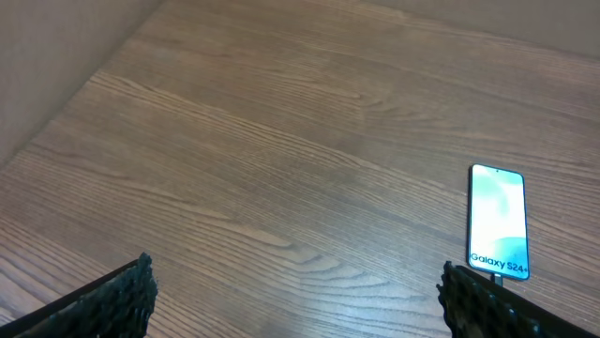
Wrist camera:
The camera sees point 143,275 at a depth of 9.0 cm.
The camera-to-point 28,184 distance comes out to 45.3 cm.
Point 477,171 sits 45.5 cm from the camera.
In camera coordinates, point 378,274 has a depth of 39.4 cm.
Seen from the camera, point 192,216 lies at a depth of 43.0 cm.
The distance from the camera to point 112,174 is 46.0 cm.
